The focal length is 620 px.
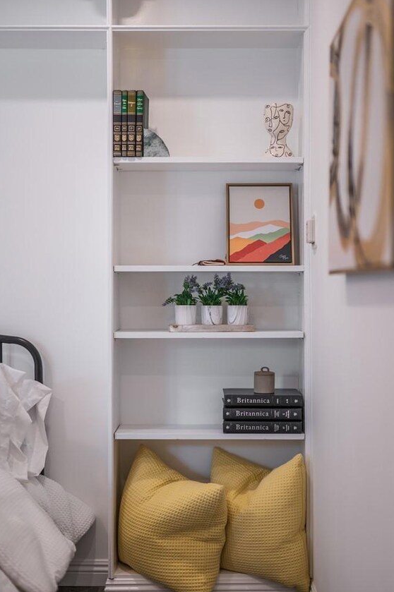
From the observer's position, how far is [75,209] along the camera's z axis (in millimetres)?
2624

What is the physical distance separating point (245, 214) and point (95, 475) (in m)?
1.25

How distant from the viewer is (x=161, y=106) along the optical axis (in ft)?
8.55

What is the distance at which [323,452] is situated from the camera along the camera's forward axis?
2.08 meters

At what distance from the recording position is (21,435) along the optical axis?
2.41 m

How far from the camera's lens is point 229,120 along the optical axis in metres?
2.60

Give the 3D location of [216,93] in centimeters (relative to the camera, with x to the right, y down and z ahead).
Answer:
(8, -85, 260)

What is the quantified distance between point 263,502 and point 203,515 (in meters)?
0.23

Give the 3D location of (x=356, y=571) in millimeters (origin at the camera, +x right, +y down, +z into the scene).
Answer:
(406, 704, 1574)

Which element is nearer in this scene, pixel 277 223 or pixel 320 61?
pixel 320 61

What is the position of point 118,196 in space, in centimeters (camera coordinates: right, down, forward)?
(-32, -41, 259)

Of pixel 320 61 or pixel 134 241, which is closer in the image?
pixel 320 61

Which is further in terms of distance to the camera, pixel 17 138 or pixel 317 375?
pixel 17 138

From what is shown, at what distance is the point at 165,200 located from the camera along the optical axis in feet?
8.55

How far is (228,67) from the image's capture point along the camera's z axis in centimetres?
260

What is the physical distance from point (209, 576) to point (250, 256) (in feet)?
3.97

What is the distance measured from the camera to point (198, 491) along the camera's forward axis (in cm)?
223

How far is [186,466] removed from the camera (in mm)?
2611

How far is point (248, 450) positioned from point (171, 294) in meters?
0.73

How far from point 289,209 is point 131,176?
675 mm

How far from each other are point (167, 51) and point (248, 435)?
160 cm
